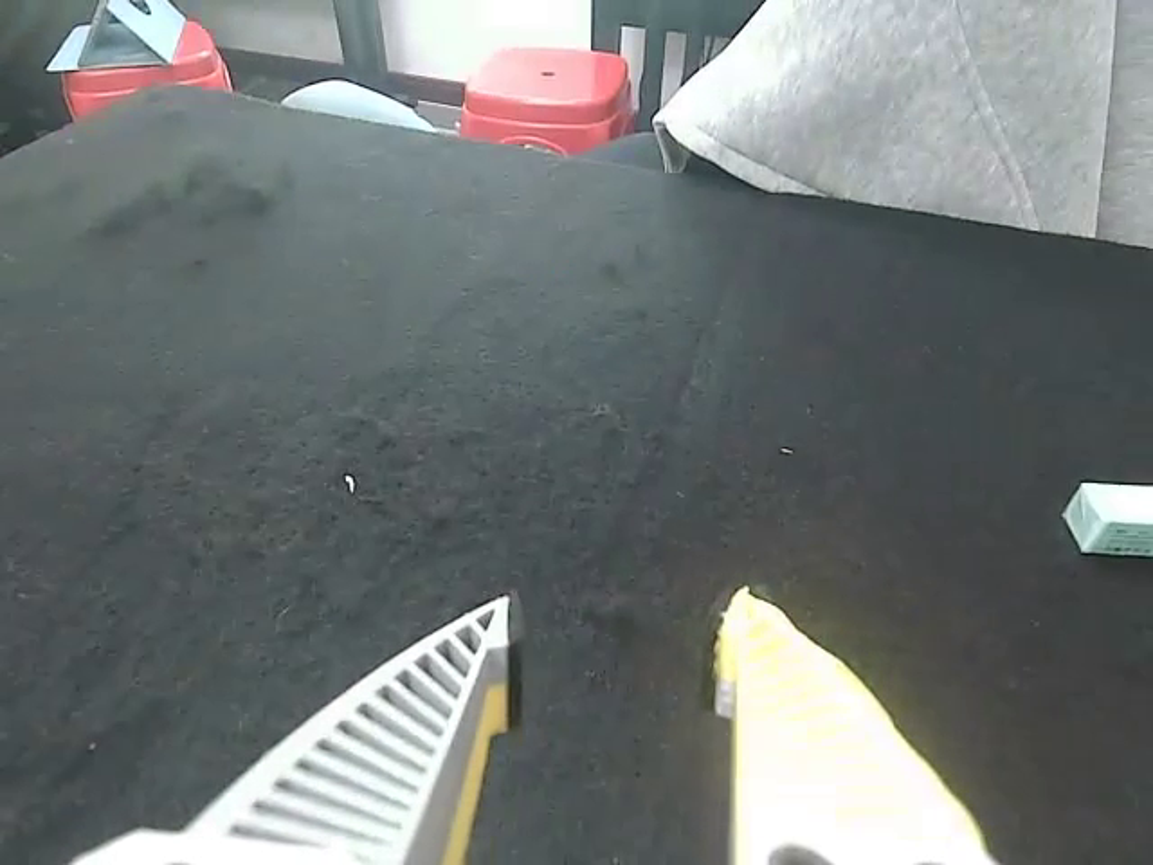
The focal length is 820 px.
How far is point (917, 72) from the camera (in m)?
0.36
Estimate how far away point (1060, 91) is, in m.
0.35
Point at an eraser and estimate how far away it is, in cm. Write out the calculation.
Location: (1108, 518)
Edges: (1107, 483), (1107, 555)
Size in pixels = 555 - 483 = 72 px
Physical size ≈ 2.1 cm
Depth = focal length · physical size / size in pixels = 820 · 2.1 / 72 = 23.9 cm
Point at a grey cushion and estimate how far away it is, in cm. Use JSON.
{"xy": [957, 91], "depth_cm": 36.1}
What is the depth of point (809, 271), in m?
0.34
